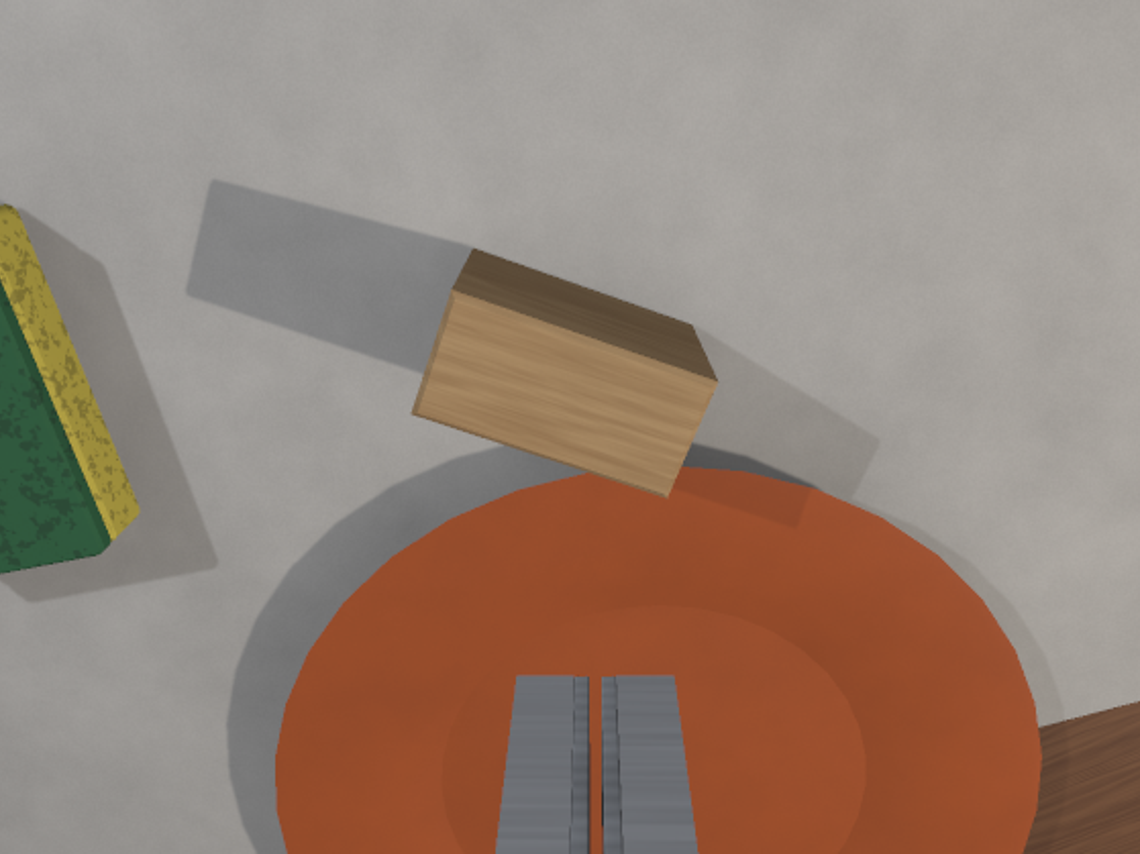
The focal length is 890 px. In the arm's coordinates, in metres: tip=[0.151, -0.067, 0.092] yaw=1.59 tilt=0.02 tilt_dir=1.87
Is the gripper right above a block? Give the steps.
Block: at (565, 374)
Where the gripper would land: (584, 434)
Gap right in the picture: about -0.005 m
Gap up in the picture: about 0.015 m
Picture right, in the arm's axes = (cos(yaw), sin(yaw)) = (cos(1.59), sin(1.59)) = (-0.019, 1.000)
Picture up, in the arm's axes = (-sin(yaw), cos(yaw)) = (-1.000, -0.019)
Move = gap right * picture right + gap up * picture up = -0.005 * (-0.019, 1.000) + 0.015 * (-1.000, -0.019) = (-0.015, -0.005) m
Target = tip + move = (0.151, -0.067) + (-0.015, -0.005) = (0.136, -0.072) m
Distance to move = sqrt((-0.015)^2 + (-0.005)^2) = 0.016 m
Lined up (within 0.02 m)? 0.016 < 0.02, so yes
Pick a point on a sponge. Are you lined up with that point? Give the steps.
Sponge: at (3, 412)
Where the gripper would land: (584, 434)
Gap right in the picture: about -0.154 m
Gap up in the picture: about -0.003 m
Picture right, in the arm's axes = (cos(yaw), sin(yaw)) = (cos(1.59), sin(1.59)) = (-0.019, 1.000)
Picture up, in the arm's axes = (-sin(yaw), cos(yaw)) = (-1.000, -0.019)
Move = gap right * picture right + gap up * picture up = -0.154 * (-0.019, 1.000) + (-0.003) * (-1.000, -0.019) = (0.006, -0.154) m
Target = tip + move = (0.151, -0.067) + (0.006, -0.154) = (0.157, -0.221) m
Distance to move = sqrt(0.006^2 + (-0.154)^2) = 0.154 m
Lined up (within 0.02 m)? 0.154 >= 0.02, so no
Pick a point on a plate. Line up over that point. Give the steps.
Plate: at (704, 590)
Where the gripper would land: (584, 434)
Gap right in the picture: about 0.037 m
Gap up in the picture: about -0.071 m
Picture right, in the arm's axes = (cos(yaw), sin(yaw)) = (cos(1.59), sin(1.59)) = (-0.019, 1.000)
Picture up, in the arm's axes = (-sin(yaw), cos(yaw)) = (-1.000, -0.019)
Move = gap right * picture right + gap up * picture up = 0.037 * (-0.019, 1.000) + (-0.071) * (-1.000, -0.019) = (0.070, 0.038) m
Target = tip + move = (0.151, -0.067) + (0.070, 0.038) = (0.221, -0.029) m
Distance to move = sqrt(0.070^2 + 0.038^2) = 0.080 m
Lined up before moving (within 0.02 m)? 0.080 >= 0.02, so no
